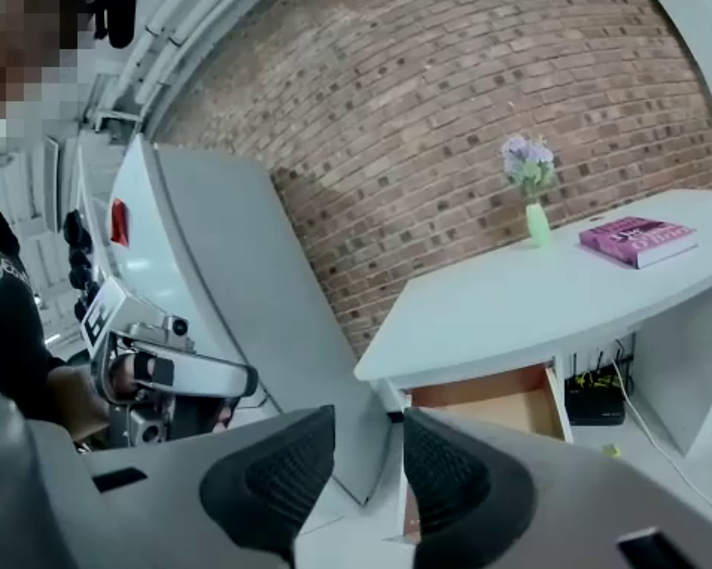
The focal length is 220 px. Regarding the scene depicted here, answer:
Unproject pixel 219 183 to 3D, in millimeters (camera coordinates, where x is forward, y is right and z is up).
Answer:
(706, -485, 359)

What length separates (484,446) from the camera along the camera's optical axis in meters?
0.059

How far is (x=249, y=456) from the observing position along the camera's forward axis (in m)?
0.058

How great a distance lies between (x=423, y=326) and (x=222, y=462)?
1.534ft

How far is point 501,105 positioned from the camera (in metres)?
0.630

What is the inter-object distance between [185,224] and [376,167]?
2.365ft

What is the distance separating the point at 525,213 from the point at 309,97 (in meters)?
1.055

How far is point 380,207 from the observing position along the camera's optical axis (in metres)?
0.920

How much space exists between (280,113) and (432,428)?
1.306 meters

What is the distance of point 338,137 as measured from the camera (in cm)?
88.9

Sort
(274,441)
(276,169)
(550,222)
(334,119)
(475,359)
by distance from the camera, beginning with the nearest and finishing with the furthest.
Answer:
(274,441) → (475,359) → (550,222) → (334,119) → (276,169)

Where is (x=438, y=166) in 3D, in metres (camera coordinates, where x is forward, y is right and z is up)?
(0.789, 0.315, 0.462)

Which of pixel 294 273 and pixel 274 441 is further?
pixel 294 273

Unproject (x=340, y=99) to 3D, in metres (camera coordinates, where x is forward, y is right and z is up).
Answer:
(0.832, -0.075, 0.808)

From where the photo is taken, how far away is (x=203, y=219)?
24.25 inches

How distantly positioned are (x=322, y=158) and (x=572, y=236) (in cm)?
101.0

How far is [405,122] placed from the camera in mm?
780

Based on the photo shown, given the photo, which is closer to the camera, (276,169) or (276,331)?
(276,331)

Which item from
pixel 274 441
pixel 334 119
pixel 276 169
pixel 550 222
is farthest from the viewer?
pixel 276 169

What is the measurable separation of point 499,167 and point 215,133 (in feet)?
4.943

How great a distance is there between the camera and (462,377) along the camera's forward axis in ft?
1.274

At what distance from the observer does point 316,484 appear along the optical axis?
3.39 inches
